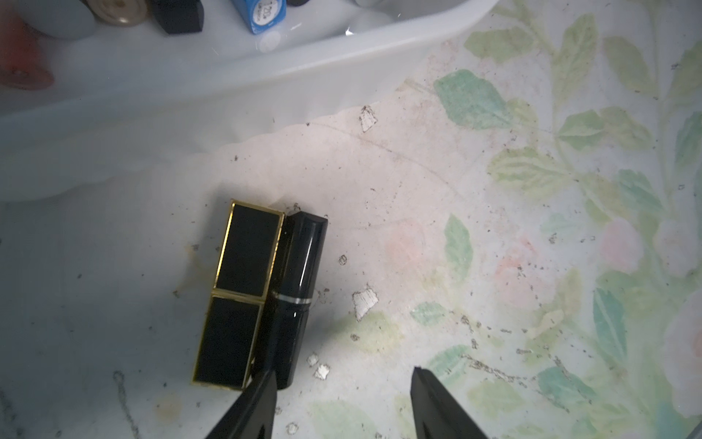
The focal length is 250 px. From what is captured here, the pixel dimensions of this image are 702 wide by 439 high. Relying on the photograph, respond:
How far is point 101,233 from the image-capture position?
111 millimetres

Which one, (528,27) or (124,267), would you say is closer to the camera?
(124,267)

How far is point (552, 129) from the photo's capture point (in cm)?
15.3

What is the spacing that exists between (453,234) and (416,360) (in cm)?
7.1

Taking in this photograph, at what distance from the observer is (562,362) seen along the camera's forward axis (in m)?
0.160

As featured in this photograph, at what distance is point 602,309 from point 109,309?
28.7cm

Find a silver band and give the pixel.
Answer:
(301, 300)

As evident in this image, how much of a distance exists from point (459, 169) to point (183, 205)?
14.8cm

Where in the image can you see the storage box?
(190,76)

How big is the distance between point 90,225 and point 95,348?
2.06 inches

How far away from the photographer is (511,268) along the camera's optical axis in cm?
15.1

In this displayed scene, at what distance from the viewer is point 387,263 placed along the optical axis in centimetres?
13.6

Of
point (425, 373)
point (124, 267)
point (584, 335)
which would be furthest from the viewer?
point (584, 335)

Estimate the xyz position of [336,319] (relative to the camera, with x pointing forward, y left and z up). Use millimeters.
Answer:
(132, 4, -42)

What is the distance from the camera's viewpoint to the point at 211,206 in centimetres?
11.9

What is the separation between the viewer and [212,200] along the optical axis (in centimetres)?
12.0

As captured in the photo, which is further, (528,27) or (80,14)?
(528,27)

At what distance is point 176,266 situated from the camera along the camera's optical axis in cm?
11.7

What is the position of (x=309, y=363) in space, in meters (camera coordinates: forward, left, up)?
(0.130, 0.018, -0.063)
